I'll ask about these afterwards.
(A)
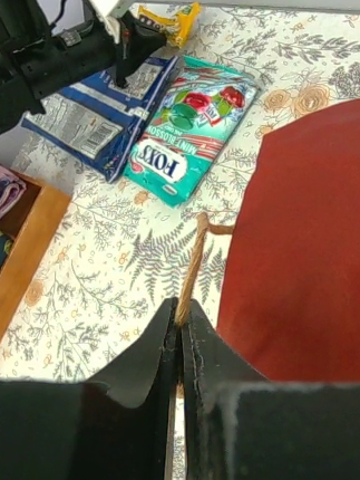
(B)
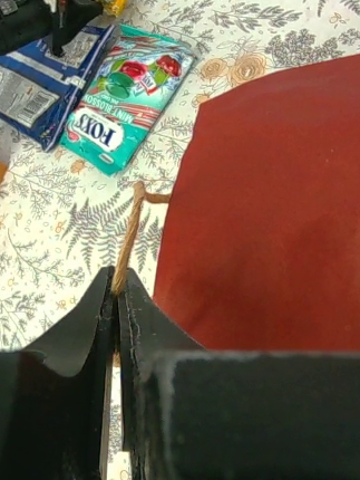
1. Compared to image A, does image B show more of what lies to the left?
no
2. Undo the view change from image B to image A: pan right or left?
right
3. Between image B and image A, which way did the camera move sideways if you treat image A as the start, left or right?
right
